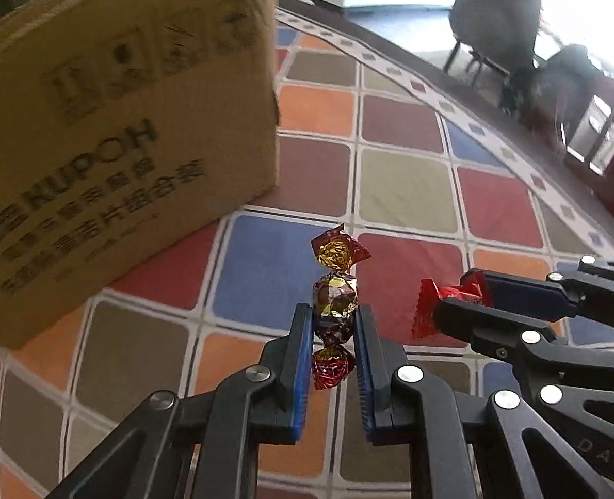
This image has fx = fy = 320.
- Is point (403, 122) more in the foreground than the worktop at pixel (404, 188)?
[A] No
[B] Yes
- A
- Is point (280, 287) more in the foreground than point (61, 212)?
[A] No
[B] Yes
- A
- Is point (389, 350) more in the foreground than point (243, 459)?
[A] Yes
[B] No
- B
- Is point (494, 30) more in the foreground than point (211, 414)?
[A] Yes
[B] No
- B
